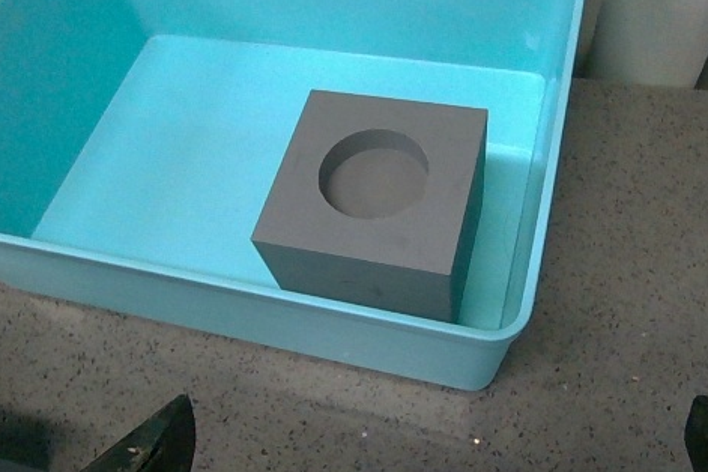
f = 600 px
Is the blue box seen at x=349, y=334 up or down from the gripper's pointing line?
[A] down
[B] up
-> A
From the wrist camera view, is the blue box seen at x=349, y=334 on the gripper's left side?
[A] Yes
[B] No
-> A
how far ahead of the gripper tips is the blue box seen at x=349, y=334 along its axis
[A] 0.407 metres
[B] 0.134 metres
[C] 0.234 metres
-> B
